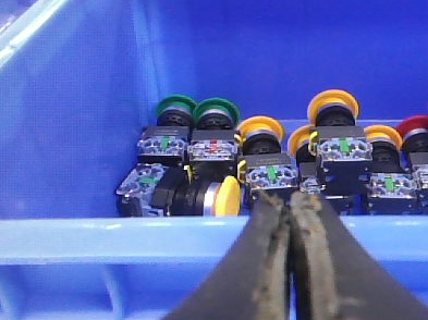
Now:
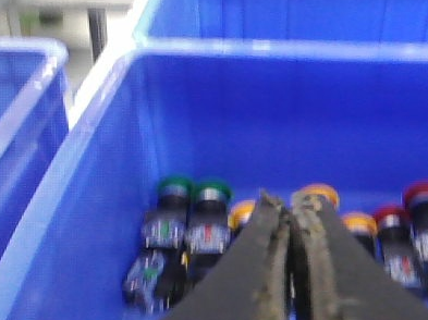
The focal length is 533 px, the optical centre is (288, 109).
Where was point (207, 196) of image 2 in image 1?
[212, 112]
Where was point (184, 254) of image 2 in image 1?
[187, 167]
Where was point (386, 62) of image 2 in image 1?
out of view
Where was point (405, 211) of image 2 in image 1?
out of view
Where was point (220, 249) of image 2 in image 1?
[227, 159]
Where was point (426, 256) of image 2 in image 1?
out of view
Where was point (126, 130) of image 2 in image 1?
[118, 21]
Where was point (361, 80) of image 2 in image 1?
out of view
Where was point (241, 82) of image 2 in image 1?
out of view
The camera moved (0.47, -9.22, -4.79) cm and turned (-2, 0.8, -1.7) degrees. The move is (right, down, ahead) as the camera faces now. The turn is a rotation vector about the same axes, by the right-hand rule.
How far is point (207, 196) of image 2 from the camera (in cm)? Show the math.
In image 1: (212, 112)
Lens distortion: small
Corrected for the turn = (212, 112) rotated by (2, -0.8, 1.7) degrees = (205, 91)
Shift in y = 91 - 196 = -105 px
Pixels from centre = 91 - 109 = -18 px
Depth = (focal length * move down - pixels from centre * move ahead) / shift = (533 * (-9.22) - (-18) * (-4.79)) / (-105) = (-4914.26 - 86.22) / (-105) = -5000.48 / (-105) = 47.6 cm
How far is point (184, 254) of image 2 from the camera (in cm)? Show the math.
In image 1: (187, 167)
Lens distortion: small
Corrected for the turn = (187, 167) rotated by (2, -0.8, 1.7) degrees = (178, 145)
Shift in y = 145 - 254 = -109 px
Pixels from centre = 145 - 109 = 36 px
Depth = (focal length * move down - pixels from centre * move ahead) / shift = (533 * (-9.22) - 36 * (-4.79)) / (-109) = (-4914.26 - (-172.44)) / (-109) = -4741.82 / (-109) = 43.5 cm
